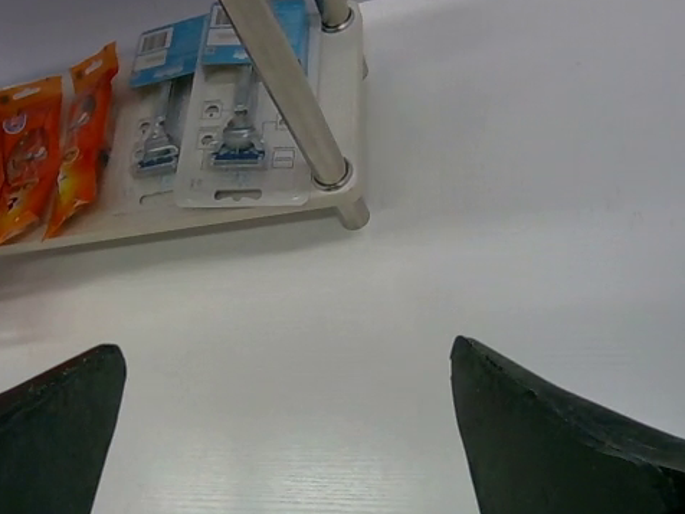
camera range gap the surface at (325, 100) over the surface at (448, 494): 4 inches
measured depth of the surface at (127, 131): 19 inches
closer one (the surface at (159, 264), the surface at (438, 272)): the surface at (438, 272)
measured depth of the surface at (189, 196): 16 inches
the surface at (279, 356) range from camera: 17 inches
3D dist the surface at (159, 264) to the surface at (325, 100): 8 inches
